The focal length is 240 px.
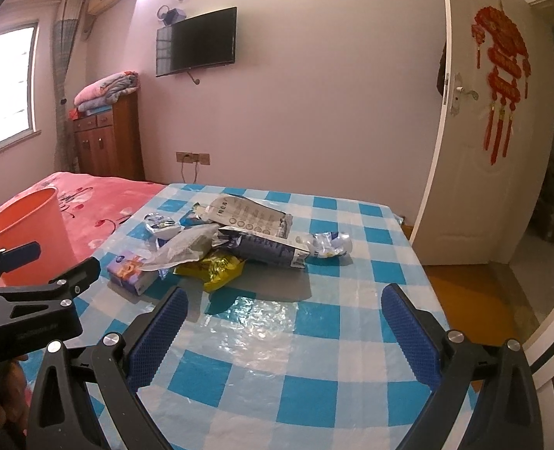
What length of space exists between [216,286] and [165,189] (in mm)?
411

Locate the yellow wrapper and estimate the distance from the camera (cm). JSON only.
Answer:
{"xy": [217, 270], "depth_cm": 30.2}

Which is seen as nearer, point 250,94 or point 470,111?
point 470,111

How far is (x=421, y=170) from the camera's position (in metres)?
1.312

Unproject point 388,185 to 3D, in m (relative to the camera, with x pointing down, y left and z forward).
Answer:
(-0.258, -0.734, 1.438)

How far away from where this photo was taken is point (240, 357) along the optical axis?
232 mm

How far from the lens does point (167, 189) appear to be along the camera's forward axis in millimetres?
589

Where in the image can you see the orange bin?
(21, 232)

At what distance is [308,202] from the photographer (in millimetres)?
565

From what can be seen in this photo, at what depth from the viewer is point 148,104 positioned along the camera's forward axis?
169.7 cm

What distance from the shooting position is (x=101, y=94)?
131.4cm

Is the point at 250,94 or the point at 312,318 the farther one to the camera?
the point at 250,94

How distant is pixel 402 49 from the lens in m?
0.969

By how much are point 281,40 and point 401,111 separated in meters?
0.859

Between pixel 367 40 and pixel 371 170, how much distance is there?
841 mm

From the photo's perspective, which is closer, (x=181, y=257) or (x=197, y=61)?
(x=181, y=257)

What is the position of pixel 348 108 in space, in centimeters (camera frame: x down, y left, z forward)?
(-70.9, -42.7, 128.2)

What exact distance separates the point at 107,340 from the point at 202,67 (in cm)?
178.5

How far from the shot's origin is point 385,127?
1265 mm
